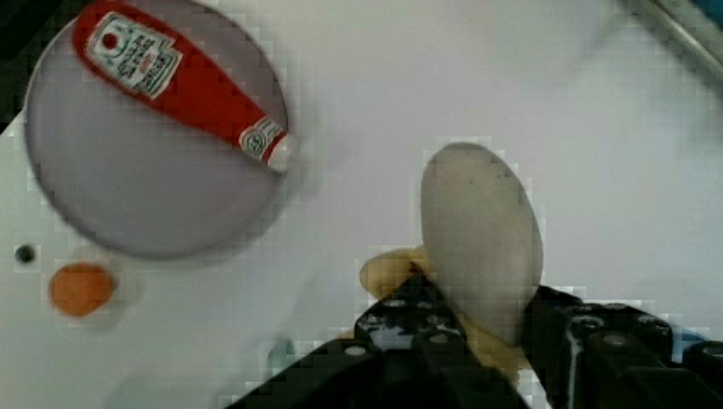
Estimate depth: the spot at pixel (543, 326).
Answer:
Estimated at 145 millimetres.
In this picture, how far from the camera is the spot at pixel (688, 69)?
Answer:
The camera is 500 millimetres from the spot at pixel (688, 69).
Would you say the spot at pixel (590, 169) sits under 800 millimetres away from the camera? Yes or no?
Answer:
Yes.
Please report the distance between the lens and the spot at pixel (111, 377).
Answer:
Looks like 494 millimetres.
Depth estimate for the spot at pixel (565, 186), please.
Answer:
The depth is 497 millimetres.
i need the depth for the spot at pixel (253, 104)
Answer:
It's 459 millimetres away.
